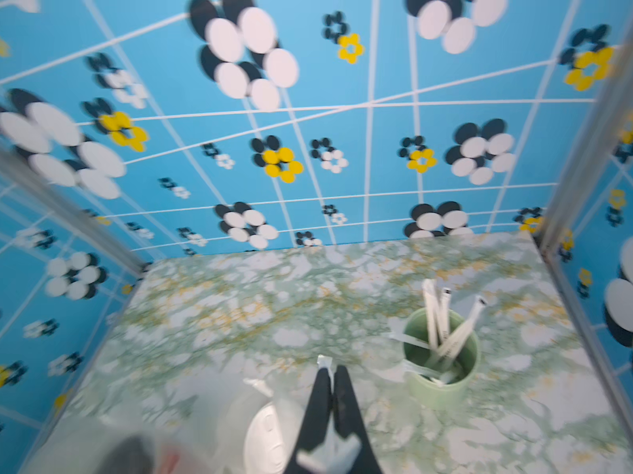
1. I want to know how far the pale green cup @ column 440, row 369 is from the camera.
40.4 cm.
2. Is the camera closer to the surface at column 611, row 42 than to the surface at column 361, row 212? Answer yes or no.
Yes.
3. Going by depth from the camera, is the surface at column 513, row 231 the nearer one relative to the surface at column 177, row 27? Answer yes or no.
No.
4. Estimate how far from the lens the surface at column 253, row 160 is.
56.9 cm.
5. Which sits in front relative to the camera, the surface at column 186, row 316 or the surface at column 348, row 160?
The surface at column 348, row 160.
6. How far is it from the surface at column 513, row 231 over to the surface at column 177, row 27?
77.4 cm.
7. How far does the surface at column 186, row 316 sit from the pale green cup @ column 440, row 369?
61.1 cm.
